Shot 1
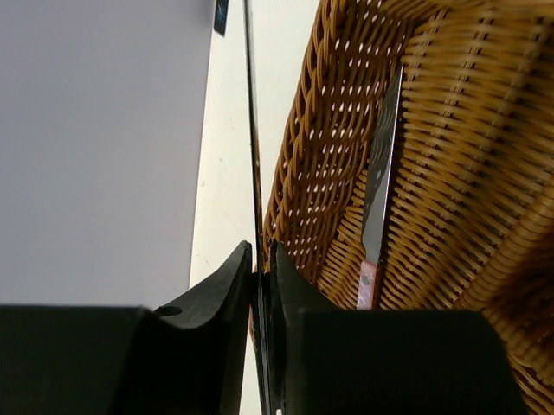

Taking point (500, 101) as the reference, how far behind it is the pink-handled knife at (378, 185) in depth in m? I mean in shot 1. 0.065
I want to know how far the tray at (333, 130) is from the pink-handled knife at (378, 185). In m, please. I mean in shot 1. 0.045
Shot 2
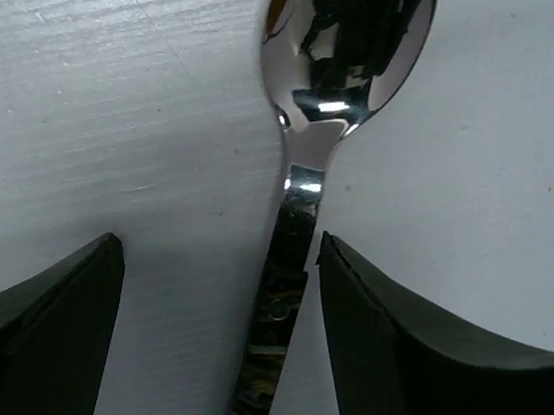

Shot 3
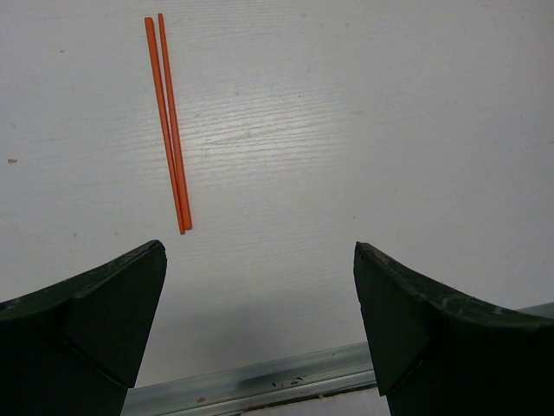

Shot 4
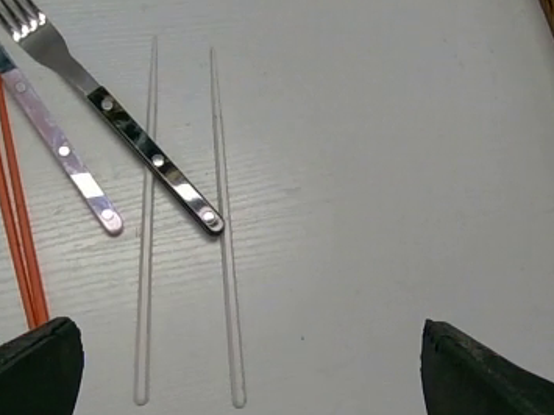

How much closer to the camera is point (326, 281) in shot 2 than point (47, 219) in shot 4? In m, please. 0.221
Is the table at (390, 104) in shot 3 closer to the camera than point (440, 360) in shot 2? no
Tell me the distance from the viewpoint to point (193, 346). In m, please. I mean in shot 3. 0.294
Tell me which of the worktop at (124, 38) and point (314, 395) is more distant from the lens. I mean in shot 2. point (314, 395)
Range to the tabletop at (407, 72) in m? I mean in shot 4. 0.450
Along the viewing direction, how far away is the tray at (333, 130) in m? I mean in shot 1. 0.201
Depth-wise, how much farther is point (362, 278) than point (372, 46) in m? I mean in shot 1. 0.058
